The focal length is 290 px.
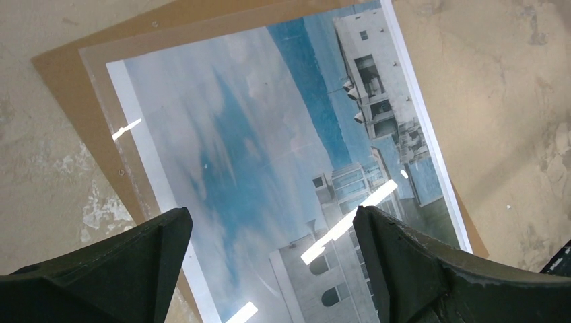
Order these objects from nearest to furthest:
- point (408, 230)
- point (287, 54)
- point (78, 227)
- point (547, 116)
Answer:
point (408, 230) < point (78, 227) < point (287, 54) < point (547, 116)

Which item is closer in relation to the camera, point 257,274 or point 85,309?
point 85,309

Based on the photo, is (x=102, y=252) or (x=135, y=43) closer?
(x=102, y=252)

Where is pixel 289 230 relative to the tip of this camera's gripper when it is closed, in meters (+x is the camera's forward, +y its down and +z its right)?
(0.135, 0.040, 0.007)

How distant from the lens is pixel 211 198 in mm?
266

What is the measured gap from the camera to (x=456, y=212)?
1.094ft

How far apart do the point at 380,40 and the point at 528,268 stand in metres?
0.34

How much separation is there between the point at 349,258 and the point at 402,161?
0.12 m

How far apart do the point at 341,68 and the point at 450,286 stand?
10.55 inches

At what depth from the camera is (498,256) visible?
35.0 centimetres

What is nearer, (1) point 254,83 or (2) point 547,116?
(1) point 254,83

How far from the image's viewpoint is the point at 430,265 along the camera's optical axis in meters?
0.08

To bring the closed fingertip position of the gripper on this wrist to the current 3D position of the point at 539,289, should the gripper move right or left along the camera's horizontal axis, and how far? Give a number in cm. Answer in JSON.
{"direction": "right", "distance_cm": 4.7}

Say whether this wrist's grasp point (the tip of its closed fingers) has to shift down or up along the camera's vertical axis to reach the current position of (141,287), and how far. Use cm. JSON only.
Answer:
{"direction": "down", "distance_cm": 1.8}

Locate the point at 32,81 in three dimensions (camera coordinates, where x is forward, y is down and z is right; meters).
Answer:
(0.235, -0.068, -0.211)

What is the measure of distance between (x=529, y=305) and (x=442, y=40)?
1.212ft

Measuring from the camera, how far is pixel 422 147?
32.6 cm

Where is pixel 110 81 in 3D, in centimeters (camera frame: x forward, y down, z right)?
(24.7, -7.2, -15.4)

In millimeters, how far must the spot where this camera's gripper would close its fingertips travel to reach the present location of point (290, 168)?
139

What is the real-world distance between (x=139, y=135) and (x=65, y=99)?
2.52 inches

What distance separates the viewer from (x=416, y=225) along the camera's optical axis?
31.9 cm

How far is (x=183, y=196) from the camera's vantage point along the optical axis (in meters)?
0.26

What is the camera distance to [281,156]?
11.15 inches

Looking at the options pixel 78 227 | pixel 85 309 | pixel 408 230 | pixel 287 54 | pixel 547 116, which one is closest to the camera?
pixel 85 309

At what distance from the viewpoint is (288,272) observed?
282 mm

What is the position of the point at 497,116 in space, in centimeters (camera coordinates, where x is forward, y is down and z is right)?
(35.9, -6.1, 26.1)

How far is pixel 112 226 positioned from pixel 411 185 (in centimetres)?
29.8
